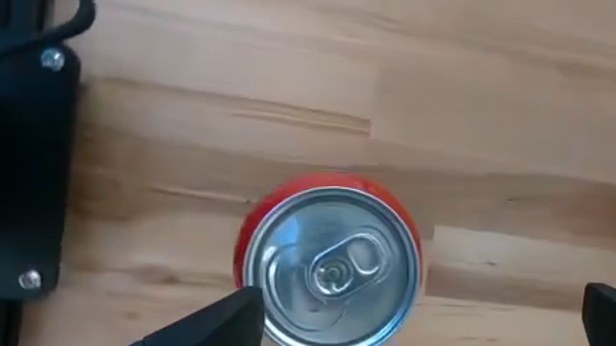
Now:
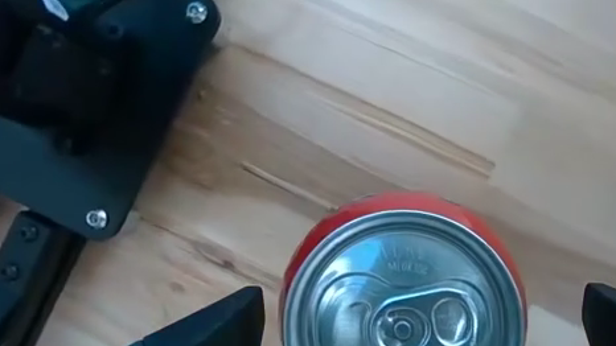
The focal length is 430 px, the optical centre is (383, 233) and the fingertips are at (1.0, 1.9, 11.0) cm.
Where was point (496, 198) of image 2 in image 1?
[379, 149]
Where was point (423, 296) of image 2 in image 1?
[340, 246]
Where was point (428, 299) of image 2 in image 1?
[344, 247]
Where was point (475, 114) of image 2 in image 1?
[339, 82]
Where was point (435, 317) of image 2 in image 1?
[353, 258]
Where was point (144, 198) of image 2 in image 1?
[67, 248]
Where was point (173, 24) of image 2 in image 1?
[36, 77]
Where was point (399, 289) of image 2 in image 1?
[322, 247]
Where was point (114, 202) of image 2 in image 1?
[42, 260]
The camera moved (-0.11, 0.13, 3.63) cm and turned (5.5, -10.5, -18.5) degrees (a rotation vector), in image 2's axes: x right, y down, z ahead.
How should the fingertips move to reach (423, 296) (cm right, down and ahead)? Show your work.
In image 1: (340, 246)
Lens distortion: small, but the parallax is too slight for a reliable depth
Depth: about 10.8 cm
Right of the camera = (x - centre x) * depth / focal length = (423 - 383) * 10.8 / 430 = 1.0 cm
Down from the camera = (y - centre y) * depth / focal length = (296 - 233) * 10.8 / 430 = 1.6 cm
Offset = (right, down, depth) - fingertips = (1.0, 1.6, 10.8) - (1.0, 1.9, 11.0) = (0.0, -0.3, -0.2) cm
Between the fingers? yes
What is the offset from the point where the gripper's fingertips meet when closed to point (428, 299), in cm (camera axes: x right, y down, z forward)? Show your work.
In image 1: (344, 247)
Lens distortion: small
With the camera's turn undone = (344, 247) rotated by (-5.5, 10.5, 18.5) degrees = (413, 287)
Disparity in x = 413 - 428 = -15 px
Pixels from centre = 413 - 383 = 30 px
Depth = (focal length * move right - pixels from centre * move ahead) / disparity = (430 * (-0.11) - 30 * 3.63) / (-15) = (-47.3 - 108.9) / (-15) = -156.2 / (-15) = 10.4 cm
Right of the camera = (x - centre x) * depth / focal length = (428 - 383) * 10.4 / 430 = 1.1 cm
Down from the camera = (y - centre y) * depth / focal length = (299 - 233) * 10.4 / 430 = 1.6 cm
Offset = (right, down, depth) - fingertips = (1.1, 1.6, 10.4) - (1.0, 1.9, 11.0) = (0.1, -0.3, -0.6) cm
Between the fingers? yes
